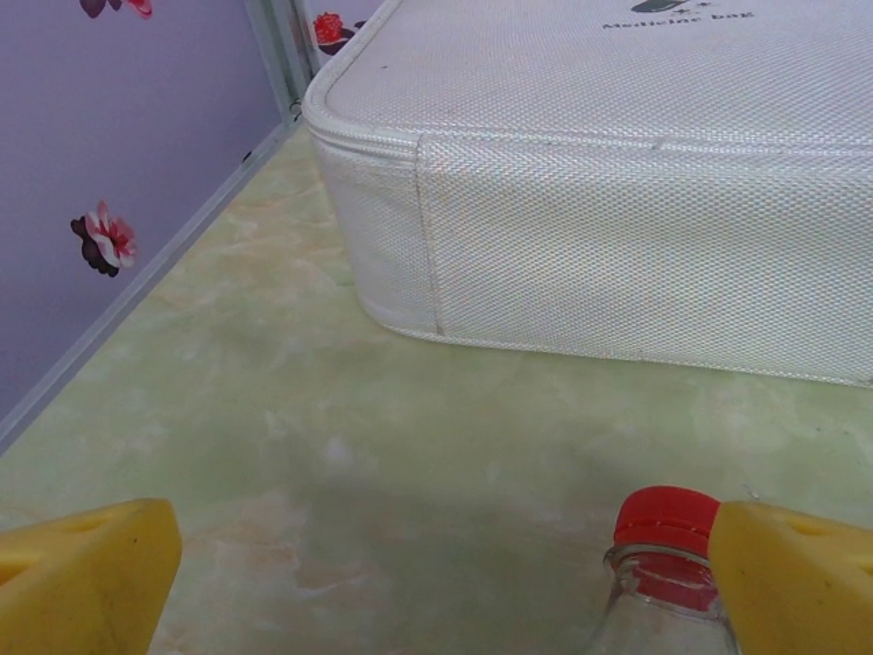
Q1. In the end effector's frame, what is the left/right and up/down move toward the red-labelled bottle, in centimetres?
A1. Right 6 cm, down 7 cm.

